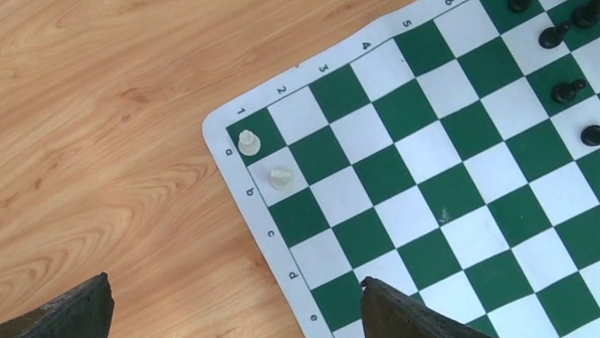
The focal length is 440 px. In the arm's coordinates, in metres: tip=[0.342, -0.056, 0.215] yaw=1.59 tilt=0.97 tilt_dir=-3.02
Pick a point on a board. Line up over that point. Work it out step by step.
Board: at (452, 197)
Going straight down, the gripper lands at: (275, 274)
Offset right in the image ≈ 0.136 m
Offset up in the image ≈ 0.060 m
Image right, in the arm's axes = (cos(yaw), sin(yaw)) = (cos(1.59), sin(1.59)) = (-0.019, 1.000)
Image up, in the arm's axes = (-sin(yaw), cos(yaw)) = (-1.000, -0.019)
Move = offset right · image right + offset up · image up = 0.136 · (-0.019, 1.000) + 0.060 · (-1.000, -0.019) = (-0.063, 0.135) m
Target = tip + move = (0.342, -0.056) + (-0.063, 0.135) = (0.279, 0.079) m
Distance to move = √((-0.063)² + 0.135²) = 0.149 m
Lined up already (within 0.02 m)? 0.149 ≥ 0.02, so no
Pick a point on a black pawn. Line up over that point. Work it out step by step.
Black pawn: at (594, 134)
Going straight down, the gripper lands at: (275, 274)
Offset right in the image ≈ 0.236 m
Offset up in the image ≈ 0.106 m
Image right, in the arm's axes = (cos(yaw), sin(yaw)) = (cos(1.59), sin(1.59)) = (-0.019, 1.000)
Image up, in the arm's axes = (-sin(yaw), cos(yaw)) = (-1.000, -0.019)
Move = offset right · image right + offset up · image up = 0.236 · (-0.019, 1.000) + 0.106 · (-1.000, -0.019) = (-0.110, 0.234) m
Target = tip + move = (0.342, -0.056) + (-0.110, 0.234) = (0.232, 0.178) m
Distance to move = √((-0.110)² + 0.234²) = 0.259 m
Lined up already (within 0.02 m)? 0.259 ≥ 0.02, so no
